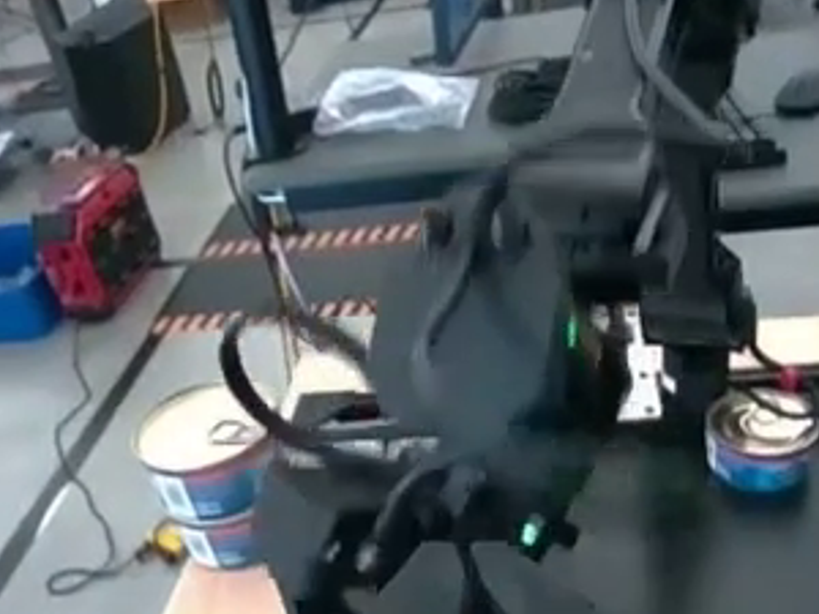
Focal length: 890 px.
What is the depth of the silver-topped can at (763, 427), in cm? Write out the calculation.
Physical size ≈ 8.9 cm
Opposite edges: (763, 388), (763, 492)
Size in pixels = 492 - 388 = 104 px
Distance = focal length * physical size / size in pixels = 890 * 8.9 / 104 = 76.2 cm
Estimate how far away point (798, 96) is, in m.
1.140
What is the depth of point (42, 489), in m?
2.367
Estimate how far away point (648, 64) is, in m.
0.380
